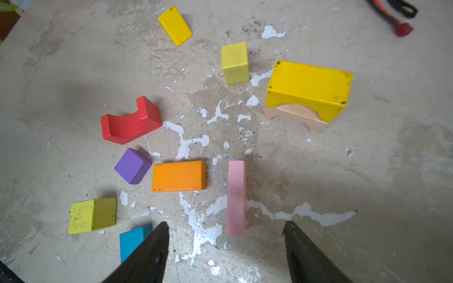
Q: If the pink block at (236,196) tows the teal block at (133,241) behind it, which way is the pair heading in the image, left or right? Return JSON.
A: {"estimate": "right"}
Q: To put the teal block at (133,241) dead centre, is aiming the camera a bit more to the left the correct fix? Return JSON.
A: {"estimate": "yes"}
Q: Suppose the gripper picks items starting from the bottom of the frame and working up. Which of the teal block at (133,241) or the pink block at (236,196) does it pick first? Return JSON.
A: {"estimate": "the teal block"}
